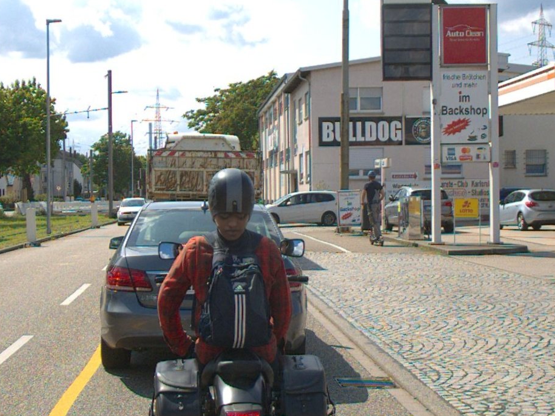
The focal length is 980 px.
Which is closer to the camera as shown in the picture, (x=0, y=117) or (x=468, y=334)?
(x=468, y=334)

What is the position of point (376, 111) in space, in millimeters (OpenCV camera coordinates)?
(5011, -4706, 50208)

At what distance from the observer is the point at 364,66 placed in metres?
50.0

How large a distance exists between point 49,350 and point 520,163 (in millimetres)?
54051

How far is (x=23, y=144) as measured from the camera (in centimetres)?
7320

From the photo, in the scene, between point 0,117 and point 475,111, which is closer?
point 475,111

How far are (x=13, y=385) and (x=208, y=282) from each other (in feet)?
12.4

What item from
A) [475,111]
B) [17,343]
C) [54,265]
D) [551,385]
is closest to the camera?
[551,385]

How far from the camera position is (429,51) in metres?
25.8

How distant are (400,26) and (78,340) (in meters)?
17.2

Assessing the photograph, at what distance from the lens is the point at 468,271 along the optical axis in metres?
18.2

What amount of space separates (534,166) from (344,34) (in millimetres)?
27771

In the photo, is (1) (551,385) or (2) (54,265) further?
(2) (54,265)

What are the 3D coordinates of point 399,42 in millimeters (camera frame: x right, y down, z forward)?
(3185, -4136, 25803)

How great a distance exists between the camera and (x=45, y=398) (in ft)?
24.6

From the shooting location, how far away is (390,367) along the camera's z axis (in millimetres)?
9107

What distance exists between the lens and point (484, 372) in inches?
334

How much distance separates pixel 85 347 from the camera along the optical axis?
10006mm

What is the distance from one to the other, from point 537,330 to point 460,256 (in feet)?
39.5

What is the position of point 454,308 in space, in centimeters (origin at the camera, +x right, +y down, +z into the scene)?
(227, 124, 1281)

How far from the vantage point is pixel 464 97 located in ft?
85.3

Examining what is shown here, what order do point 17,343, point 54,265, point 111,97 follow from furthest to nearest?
point 111,97, point 54,265, point 17,343

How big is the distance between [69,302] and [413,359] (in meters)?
6.34
